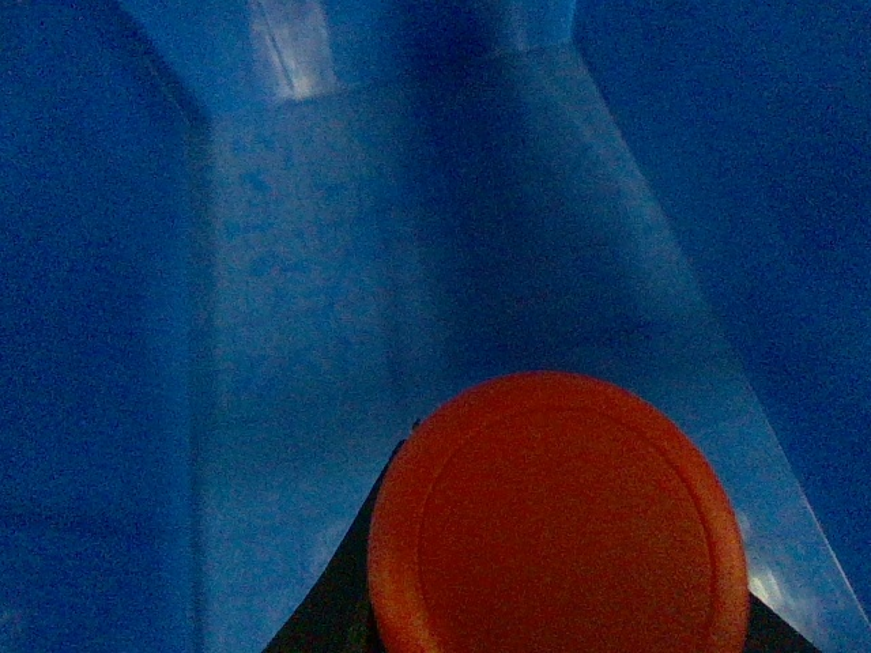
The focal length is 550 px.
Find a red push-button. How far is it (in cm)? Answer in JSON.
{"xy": [560, 517], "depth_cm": 6.3}
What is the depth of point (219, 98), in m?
0.42
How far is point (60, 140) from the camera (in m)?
0.26
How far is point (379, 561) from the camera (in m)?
0.06
